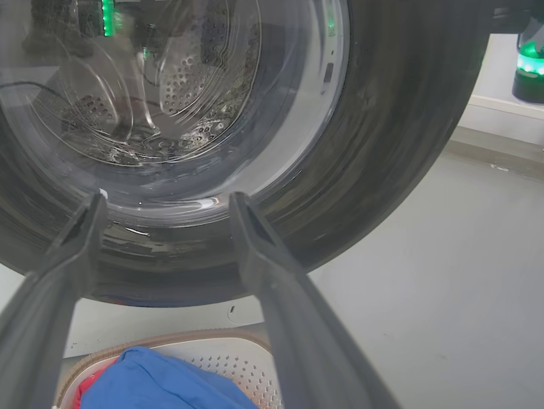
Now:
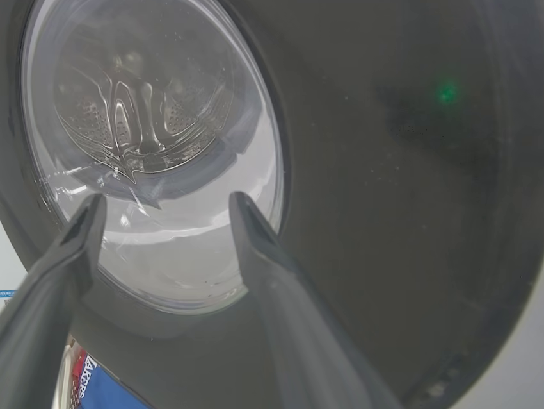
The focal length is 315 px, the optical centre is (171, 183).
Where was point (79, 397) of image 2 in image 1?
out of view
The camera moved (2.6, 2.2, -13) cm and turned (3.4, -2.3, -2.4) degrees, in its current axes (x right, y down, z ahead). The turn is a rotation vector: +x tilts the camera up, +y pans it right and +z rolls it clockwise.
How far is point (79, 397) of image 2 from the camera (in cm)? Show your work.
In image 1: out of view, so can't triangulate
Depth ≈ 44.0 cm
